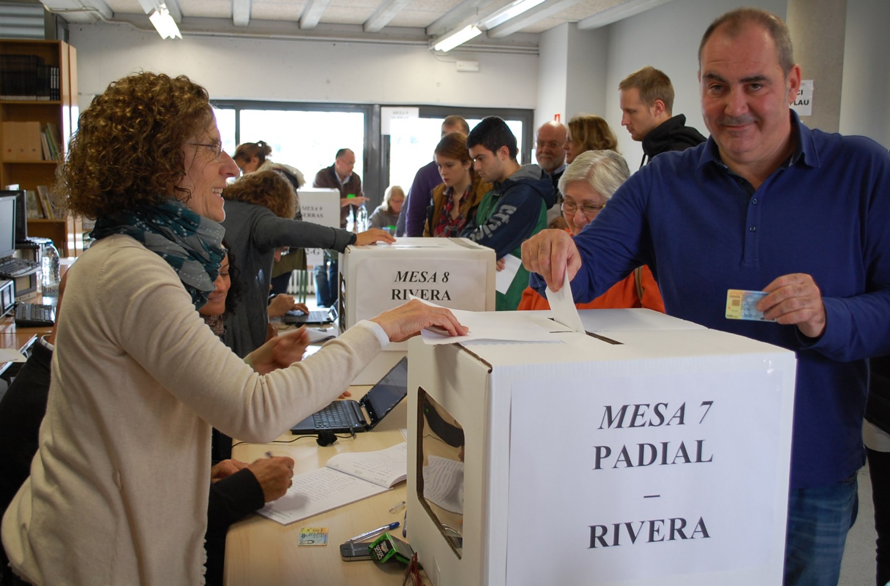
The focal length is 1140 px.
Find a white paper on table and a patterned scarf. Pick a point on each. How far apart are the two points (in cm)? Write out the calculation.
White paper on table: pixel (490, 328), depth ≈ 157.8 cm
Patterned scarf: pixel (173, 241), depth ≈ 172.9 cm
Difference in the image plane ≈ 49.0 cm
Depth difference = 172.9 − 157.8 = 15.1 cm
Distance = √(difference in the image plane² + depth difference²) = √(49.0² + 15.1²) = 51.3 cm
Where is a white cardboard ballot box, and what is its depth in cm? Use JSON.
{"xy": [600, 456], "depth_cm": 143.3}
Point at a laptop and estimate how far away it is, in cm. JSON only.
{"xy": [359, 408], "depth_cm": 250.5}
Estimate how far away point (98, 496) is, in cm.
168.9
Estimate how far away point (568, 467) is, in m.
1.425
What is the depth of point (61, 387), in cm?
169.6
